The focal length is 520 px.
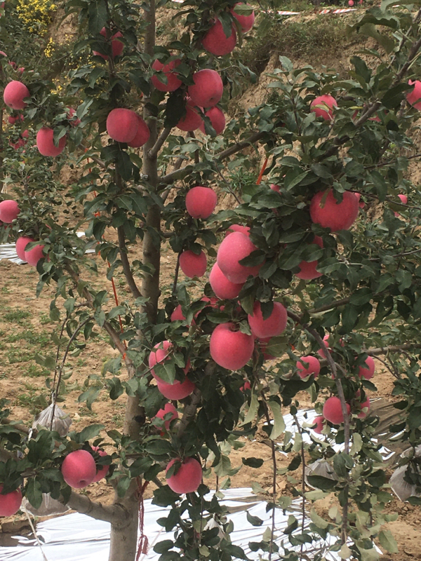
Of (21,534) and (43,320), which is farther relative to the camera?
(43,320)

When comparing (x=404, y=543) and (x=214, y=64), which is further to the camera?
(x=404, y=543)

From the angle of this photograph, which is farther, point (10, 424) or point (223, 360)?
point (10, 424)

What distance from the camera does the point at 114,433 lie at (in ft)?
4.27

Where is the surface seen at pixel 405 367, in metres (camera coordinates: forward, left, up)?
(1.66, -0.62, -0.28)

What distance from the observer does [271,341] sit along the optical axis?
956mm

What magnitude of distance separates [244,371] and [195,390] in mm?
111

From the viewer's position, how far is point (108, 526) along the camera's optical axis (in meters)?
2.34

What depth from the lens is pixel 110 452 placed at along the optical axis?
3.01 meters

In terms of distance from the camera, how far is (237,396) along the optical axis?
41.0 inches

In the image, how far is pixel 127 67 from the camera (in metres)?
1.23

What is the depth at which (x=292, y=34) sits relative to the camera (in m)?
6.94

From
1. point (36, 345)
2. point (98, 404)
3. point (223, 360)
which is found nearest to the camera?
point (223, 360)

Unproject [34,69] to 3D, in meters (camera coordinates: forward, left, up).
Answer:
(1.42, 0.48, 0.58)

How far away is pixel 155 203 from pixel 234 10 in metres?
0.45

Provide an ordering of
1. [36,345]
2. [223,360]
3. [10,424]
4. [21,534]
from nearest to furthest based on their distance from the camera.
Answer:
[223,360]
[10,424]
[21,534]
[36,345]

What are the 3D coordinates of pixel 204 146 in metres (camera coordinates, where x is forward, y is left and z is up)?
(1.33, 0.02, 0.34)

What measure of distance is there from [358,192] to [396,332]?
0.93 m

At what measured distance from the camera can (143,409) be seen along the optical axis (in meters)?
1.47

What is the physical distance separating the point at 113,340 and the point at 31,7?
8527mm

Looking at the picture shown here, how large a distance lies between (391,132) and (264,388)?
596 millimetres

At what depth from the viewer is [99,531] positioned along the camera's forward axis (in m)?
2.32

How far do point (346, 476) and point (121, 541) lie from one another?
3.29 feet
